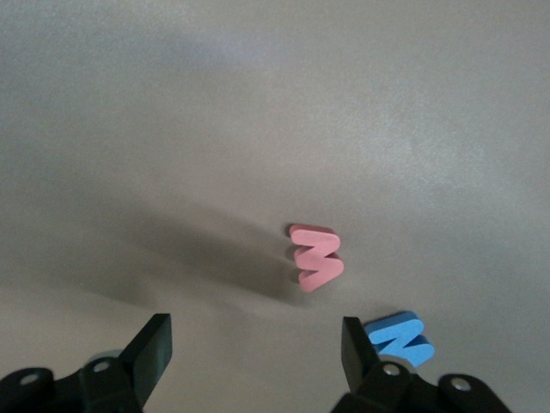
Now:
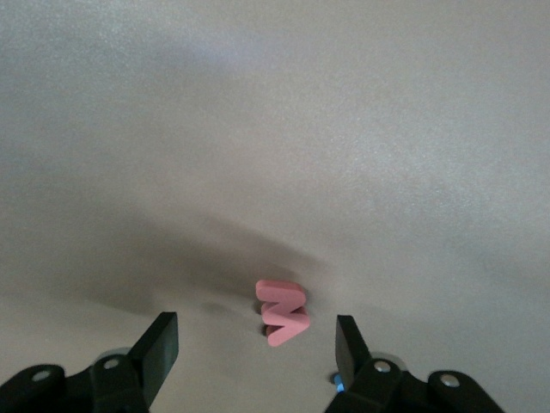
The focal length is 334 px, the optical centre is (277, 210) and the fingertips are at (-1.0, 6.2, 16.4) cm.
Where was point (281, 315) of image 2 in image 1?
[316, 260]
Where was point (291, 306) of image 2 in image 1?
[326, 251]
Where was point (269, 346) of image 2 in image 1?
[302, 293]
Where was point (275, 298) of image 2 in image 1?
[310, 241]
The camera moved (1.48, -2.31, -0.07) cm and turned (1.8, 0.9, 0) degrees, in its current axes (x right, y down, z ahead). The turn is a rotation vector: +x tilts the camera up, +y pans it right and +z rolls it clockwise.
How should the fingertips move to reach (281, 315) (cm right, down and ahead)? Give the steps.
Same point in image 1: (316, 260)
Lens distortion: small
With the camera's turn undone = (316, 260) rotated by (-1.8, -0.9, 0) degrees = (311, 271)
Shift in y = 271 - 315 = -44 px
Pixels from centre = 271 - 210 = 61 px
Depth = (focal length * move down - pixels from centre * move ahead) / shift = (334 * (-2.31) - 61 * (-0.07)) / (-44) = (-771.54 - (-4.27)) / (-44) = -767.27 / (-44) = 17.4 cm
Right of the camera = (x - centre x) * depth / focal length = (281 - 277) * 17.4 / 334 = 0.2 cm
Down from the camera = (y - centre y) * depth / focal length = (315 - 210) * 17.4 / 334 = 5.5 cm
Offset = (right, down, depth) - fingertips = (0.2, 5.5, 17.4) - (-1.0, 6.2, 16.4) = (1.2, -0.7, 1.0) cm
Between the fingers? maybe
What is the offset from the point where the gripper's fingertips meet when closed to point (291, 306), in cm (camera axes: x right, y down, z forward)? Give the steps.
Same point in image 1: (326, 251)
Lens distortion: small
With the camera's turn undone = (326, 251) rotated by (-1.8, -0.9, 0) degrees = (321, 262)
Shift in y = 262 - 306 = -44 px
Pixels from centre = 262 - 210 = 52 px
Depth = (focal length * move down - pixels from centre * move ahead) / shift = (334 * (-2.31) - 52 * (-0.07)) / (-44) = (-771.54 - (-3.64)) / (-44) = -767.9 / (-44) = 17.5 cm
Right of the camera = (x - centre x) * depth / focal length = (291 - 277) * 17.5 / 334 = 0.7 cm
Down from the camera = (y - centre y) * depth / focal length = (306 - 210) * 17.5 / 334 = 5.0 cm
Offset = (right, down, depth) - fingertips = (0.7, 5.0, 17.5) - (-1.0, 6.2, 16.4) = (1.7, -1.2, 1.1) cm
Between the fingers? maybe
